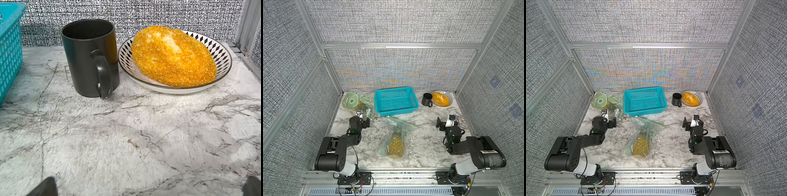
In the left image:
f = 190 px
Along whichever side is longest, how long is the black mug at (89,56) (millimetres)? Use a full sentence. Along its longest axis, the black mug at (89,56) measures 125 mm.
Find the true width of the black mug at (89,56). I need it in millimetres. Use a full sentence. To grasp the black mug at (89,56), the gripper must open about 74 mm.
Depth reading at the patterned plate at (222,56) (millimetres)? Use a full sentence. From where the picture was taken, the patterned plate at (222,56) is about 366 mm away.
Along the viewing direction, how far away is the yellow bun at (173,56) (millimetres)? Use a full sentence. The yellow bun at (173,56) has a depth from the camera of 305 mm.
